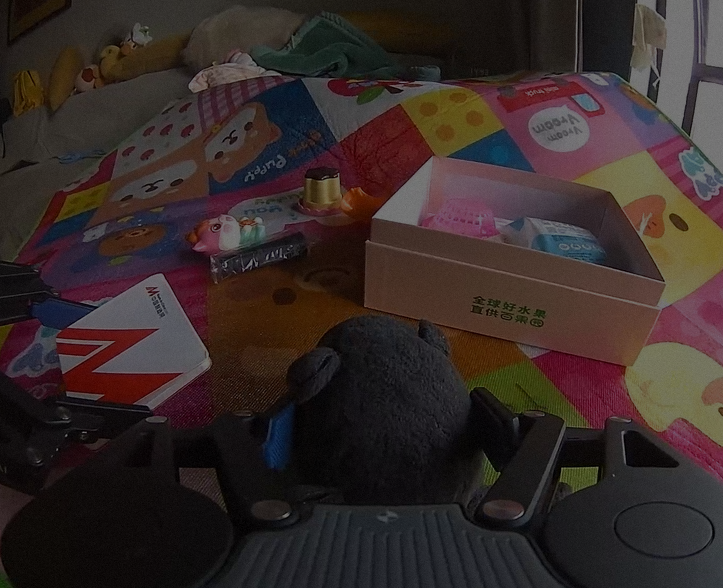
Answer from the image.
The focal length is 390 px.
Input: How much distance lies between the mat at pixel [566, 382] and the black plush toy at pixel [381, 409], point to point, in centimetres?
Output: About 17.1 cm.
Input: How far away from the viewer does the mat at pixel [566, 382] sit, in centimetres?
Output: About 22.0 cm.
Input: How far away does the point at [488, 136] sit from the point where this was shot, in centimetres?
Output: About 44.6 cm.
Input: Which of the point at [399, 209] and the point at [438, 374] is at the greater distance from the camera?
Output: The point at [399, 209].
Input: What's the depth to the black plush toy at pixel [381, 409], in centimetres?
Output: About 10.5 cm.
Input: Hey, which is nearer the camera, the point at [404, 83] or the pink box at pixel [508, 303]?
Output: The pink box at pixel [508, 303].
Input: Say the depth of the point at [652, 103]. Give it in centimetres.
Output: About 45.1 cm.
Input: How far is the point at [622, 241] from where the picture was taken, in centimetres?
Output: About 28.6 cm.
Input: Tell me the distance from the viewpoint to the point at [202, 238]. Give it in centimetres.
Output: About 32.3 cm.
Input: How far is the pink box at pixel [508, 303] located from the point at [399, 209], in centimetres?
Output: About 11.8 cm.
